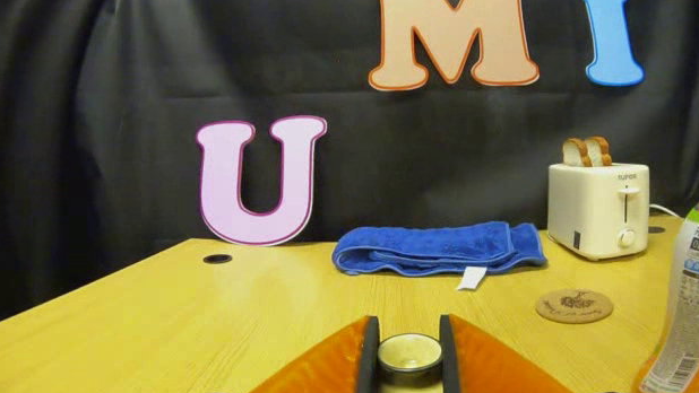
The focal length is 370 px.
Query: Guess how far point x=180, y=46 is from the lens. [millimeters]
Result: 735 mm
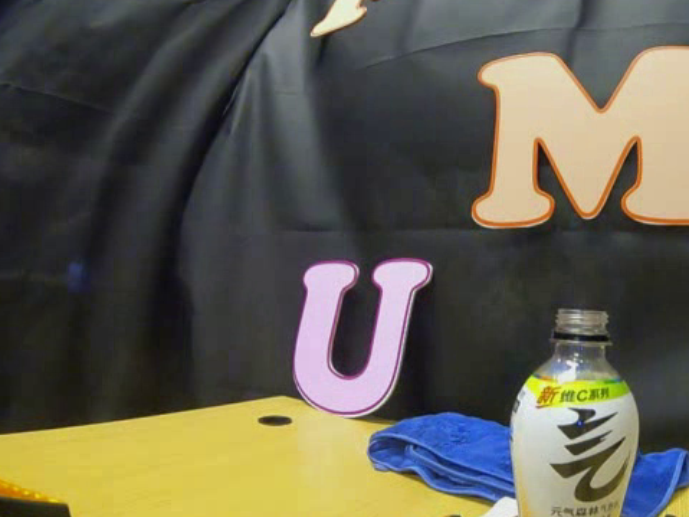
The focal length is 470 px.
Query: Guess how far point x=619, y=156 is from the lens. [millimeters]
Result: 490 mm
